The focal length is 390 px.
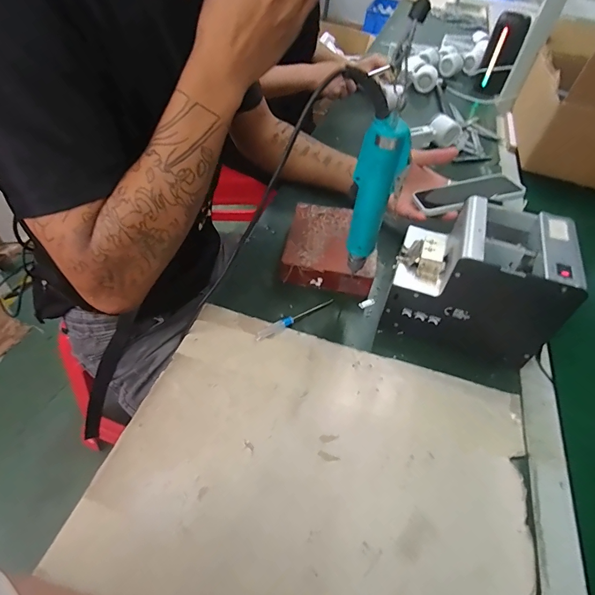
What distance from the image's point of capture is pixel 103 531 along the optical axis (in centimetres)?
33.9

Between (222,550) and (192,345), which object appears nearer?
(222,550)

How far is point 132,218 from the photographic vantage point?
37.0 cm

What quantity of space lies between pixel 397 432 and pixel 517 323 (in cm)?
18.0

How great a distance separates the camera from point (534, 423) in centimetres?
43.7

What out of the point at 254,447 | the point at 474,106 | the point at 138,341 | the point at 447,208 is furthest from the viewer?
the point at 474,106

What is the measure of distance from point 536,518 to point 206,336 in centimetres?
39.4

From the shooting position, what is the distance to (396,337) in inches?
20.09

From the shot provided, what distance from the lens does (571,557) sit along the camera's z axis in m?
0.347

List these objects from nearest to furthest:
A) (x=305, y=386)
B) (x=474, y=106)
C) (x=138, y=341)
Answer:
1. (x=305, y=386)
2. (x=138, y=341)
3. (x=474, y=106)

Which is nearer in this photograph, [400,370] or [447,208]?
[400,370]

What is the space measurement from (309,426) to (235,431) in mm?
79

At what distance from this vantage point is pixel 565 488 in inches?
15.38

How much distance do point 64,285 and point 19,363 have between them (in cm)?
81.8

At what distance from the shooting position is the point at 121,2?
1.242 feet

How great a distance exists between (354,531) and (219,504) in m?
0.127

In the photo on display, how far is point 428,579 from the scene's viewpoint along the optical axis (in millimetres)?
336

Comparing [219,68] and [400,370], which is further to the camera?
[400,370]

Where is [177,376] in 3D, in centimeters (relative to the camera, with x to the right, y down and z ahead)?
(-13.6, 9.0, 44.2)

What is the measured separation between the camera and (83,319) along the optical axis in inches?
24.07

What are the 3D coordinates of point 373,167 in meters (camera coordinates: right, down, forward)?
(0.074, -0.126, 0.377)

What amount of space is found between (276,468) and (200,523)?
8.3cm

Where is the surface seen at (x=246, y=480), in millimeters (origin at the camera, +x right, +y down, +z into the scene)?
(-49, 176, 373)
